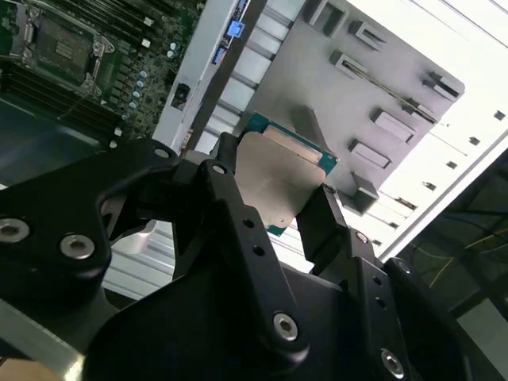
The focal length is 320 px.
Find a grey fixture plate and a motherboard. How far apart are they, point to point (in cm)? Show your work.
Grey fixture plate: at (302, 77), depth ~ 37.6 cm
Motherboard: at (90, 65), depth ~ 36.4 cm
Difference in the image plane ~ 24.9 cm
Depth difference = 37.6 - 36.4 = 1.2 cm
Distance = sqrt(difference in the image plane**2 + depth difference**2) = sqrt(24.9**2 + 1.2**2) = 24.9 cm
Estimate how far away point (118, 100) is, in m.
0.384
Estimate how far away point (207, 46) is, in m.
0.212
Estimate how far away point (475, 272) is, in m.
1.417
